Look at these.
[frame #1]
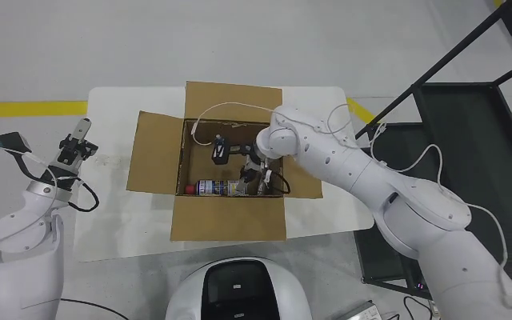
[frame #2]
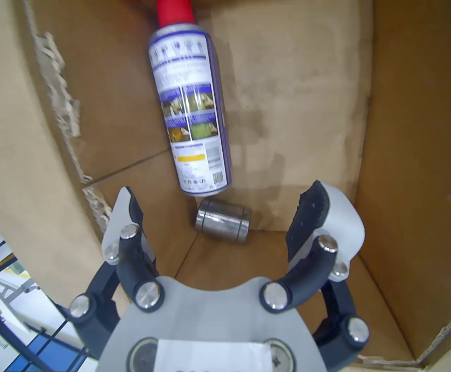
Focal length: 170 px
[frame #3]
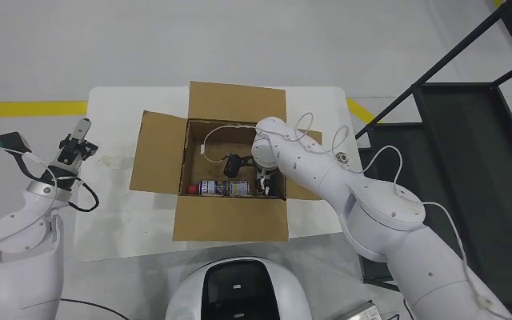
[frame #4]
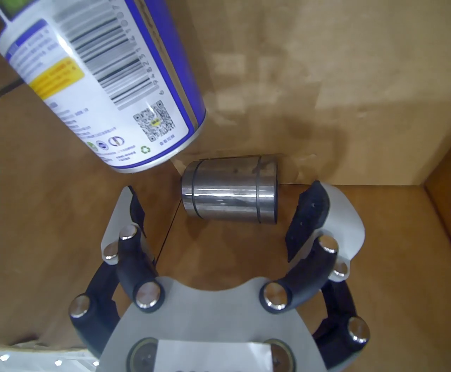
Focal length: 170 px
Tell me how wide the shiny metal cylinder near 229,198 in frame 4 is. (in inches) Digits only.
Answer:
2.0
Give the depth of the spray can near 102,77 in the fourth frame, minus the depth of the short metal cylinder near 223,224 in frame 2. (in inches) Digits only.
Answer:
-6.4
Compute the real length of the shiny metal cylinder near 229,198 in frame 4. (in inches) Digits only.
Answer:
2.9
